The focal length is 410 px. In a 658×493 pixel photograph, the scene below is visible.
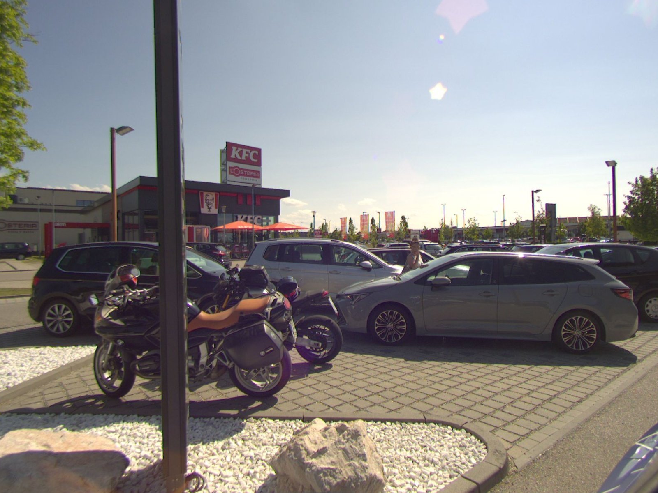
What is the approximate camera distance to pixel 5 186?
127 inches

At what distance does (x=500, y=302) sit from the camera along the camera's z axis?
6087 mm

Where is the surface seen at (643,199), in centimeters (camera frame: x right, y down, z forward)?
(1712, -250, 2261)

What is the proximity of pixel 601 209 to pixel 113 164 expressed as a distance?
71714 mm

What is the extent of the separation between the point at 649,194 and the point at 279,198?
101 ft

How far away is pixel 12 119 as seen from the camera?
311 centimetres

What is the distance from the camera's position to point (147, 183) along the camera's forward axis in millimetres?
32742

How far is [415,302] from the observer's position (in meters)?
6.21

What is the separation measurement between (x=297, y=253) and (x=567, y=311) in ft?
17.6

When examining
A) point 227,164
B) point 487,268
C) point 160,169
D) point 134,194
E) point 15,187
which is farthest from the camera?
point 227,164

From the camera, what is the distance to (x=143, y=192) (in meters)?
33.9

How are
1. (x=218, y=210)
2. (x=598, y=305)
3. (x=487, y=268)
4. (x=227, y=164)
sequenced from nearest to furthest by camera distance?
(x=598, y=305)
(x=487, y=268)
(x=218, y=210)
(x=227, y=164)

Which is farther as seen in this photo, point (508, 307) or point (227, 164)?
point (227, 164)

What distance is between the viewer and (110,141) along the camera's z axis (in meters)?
15.8

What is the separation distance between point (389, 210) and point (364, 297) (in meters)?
59.1

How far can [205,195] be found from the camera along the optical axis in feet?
123

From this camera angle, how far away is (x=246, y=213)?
1590 inches

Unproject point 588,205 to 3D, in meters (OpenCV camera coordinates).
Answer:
(42.00, -6.40, 67.02)

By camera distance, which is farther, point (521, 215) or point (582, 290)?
point (521, 215)

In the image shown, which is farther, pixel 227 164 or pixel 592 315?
pixel 227 164

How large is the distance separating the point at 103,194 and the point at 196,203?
3770 centimetres

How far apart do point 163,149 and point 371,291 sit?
4.62m

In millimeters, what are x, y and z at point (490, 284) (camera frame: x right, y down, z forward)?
(2399, 540, 6151)
